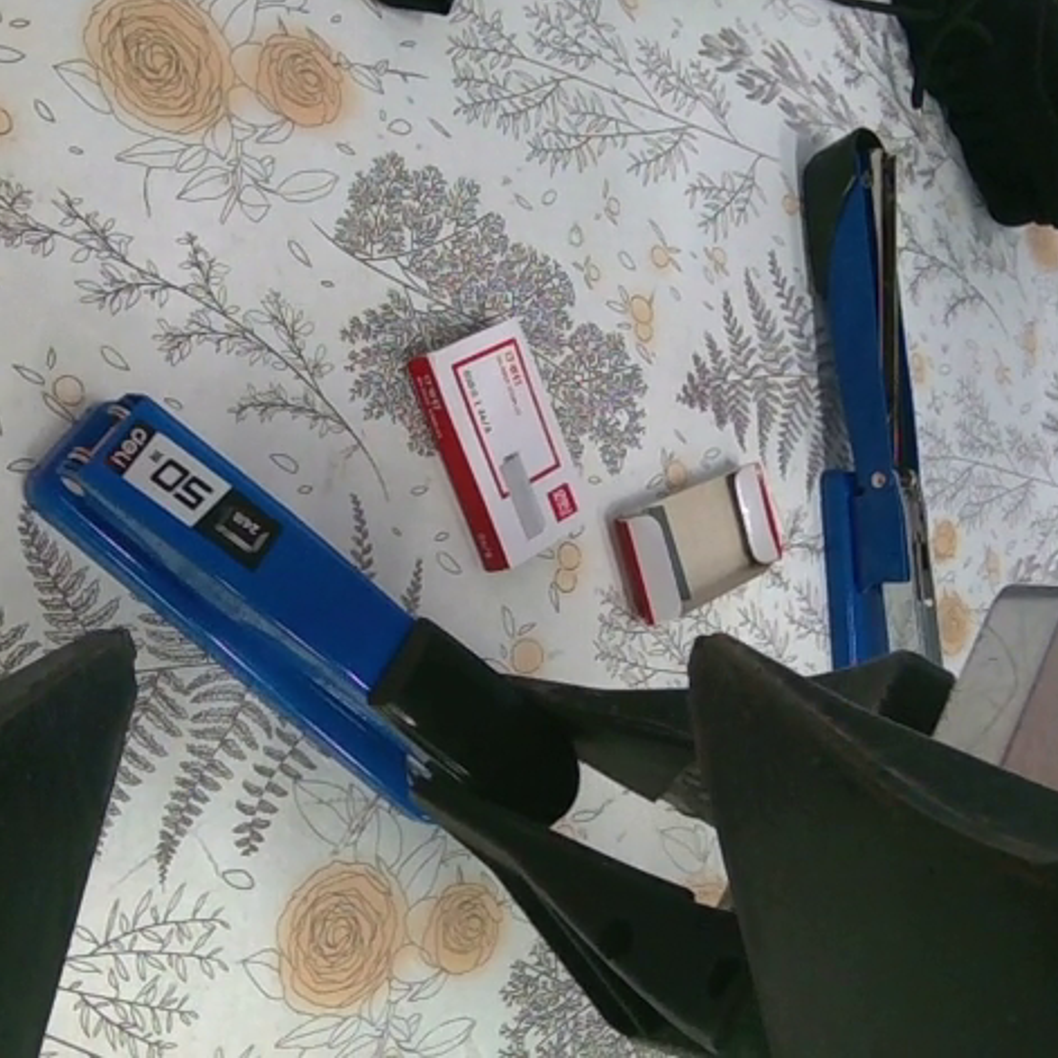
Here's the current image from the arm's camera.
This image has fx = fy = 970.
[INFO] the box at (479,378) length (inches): 3
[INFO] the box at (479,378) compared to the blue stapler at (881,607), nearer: box
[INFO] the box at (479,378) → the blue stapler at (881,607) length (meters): 0.21
